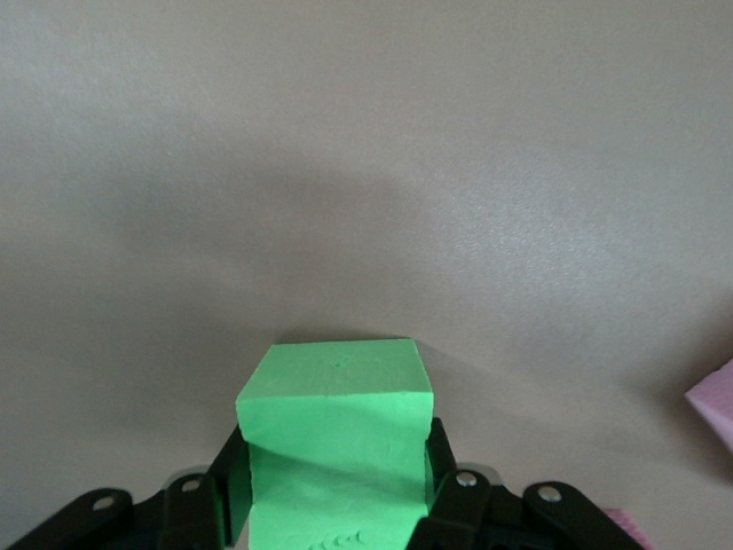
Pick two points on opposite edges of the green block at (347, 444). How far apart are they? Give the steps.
True size ~ 5.3 cm
Opposite edges: (250, 444), (424, 444)
Size in pixels = 424 - 250 = 174 px
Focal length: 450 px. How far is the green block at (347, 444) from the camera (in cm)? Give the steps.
Depth = focal length * true size / size in pixels = 450 * 5.3 / 174 = 13.7 cm
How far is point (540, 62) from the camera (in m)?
0.18
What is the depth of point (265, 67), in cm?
17.7
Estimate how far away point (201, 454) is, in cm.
19.8
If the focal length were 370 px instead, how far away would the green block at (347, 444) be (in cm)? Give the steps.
Depth = focal length * true size / size in pixels = 370 * 5.3 / 174 = 11.3 cm
